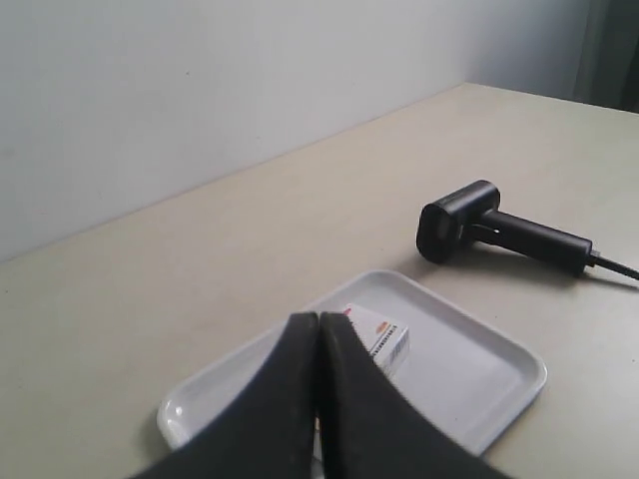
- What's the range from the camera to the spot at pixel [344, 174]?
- I'd say 72.6 centimetres.
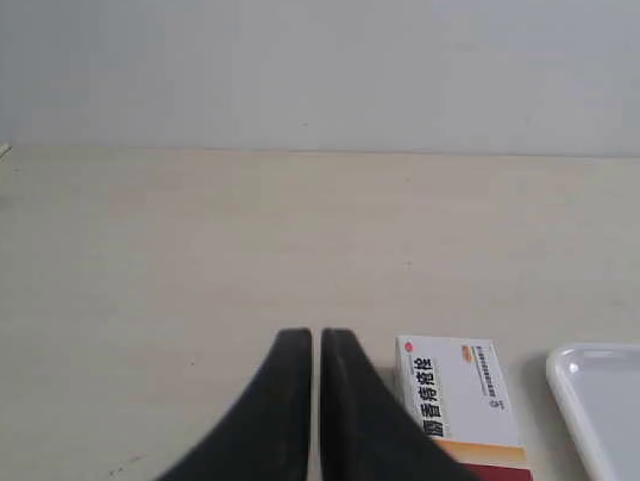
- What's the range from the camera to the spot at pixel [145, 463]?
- I'd say 32.9 centimetres.
